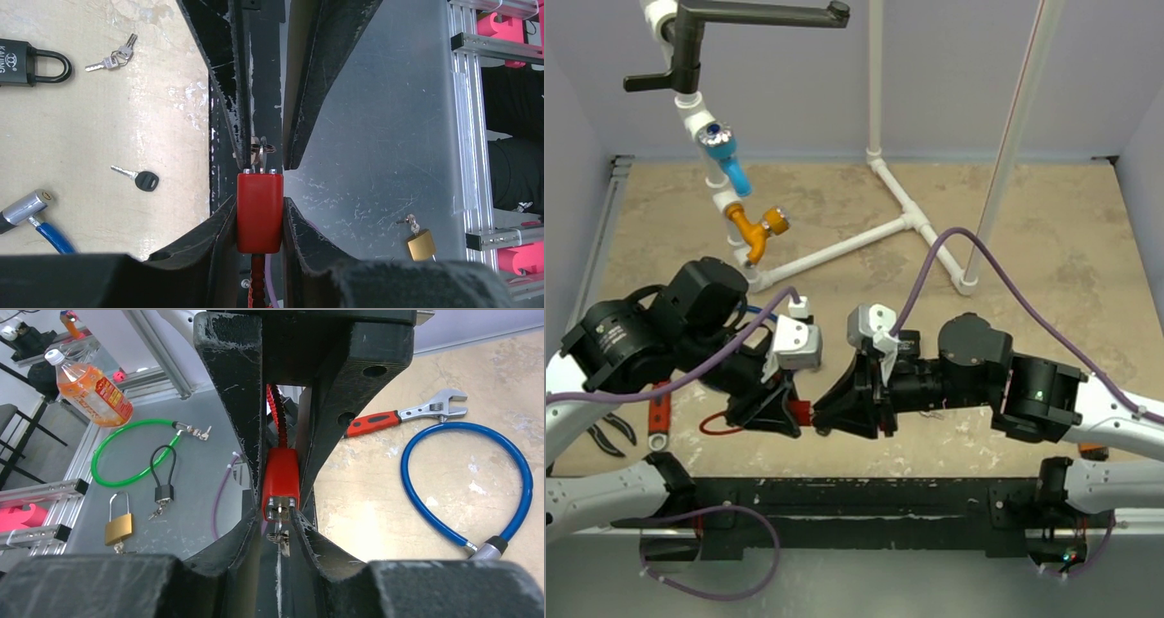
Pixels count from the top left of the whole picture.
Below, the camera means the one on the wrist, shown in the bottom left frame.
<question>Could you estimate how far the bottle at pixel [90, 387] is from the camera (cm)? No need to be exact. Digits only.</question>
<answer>61</answer>
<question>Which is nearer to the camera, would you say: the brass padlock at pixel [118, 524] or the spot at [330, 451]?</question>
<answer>spot at [330, 451]</answer>
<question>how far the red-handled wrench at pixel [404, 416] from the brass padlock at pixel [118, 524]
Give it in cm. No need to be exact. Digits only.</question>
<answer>58</answer>
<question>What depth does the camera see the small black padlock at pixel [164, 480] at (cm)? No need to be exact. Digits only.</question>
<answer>58</answer>
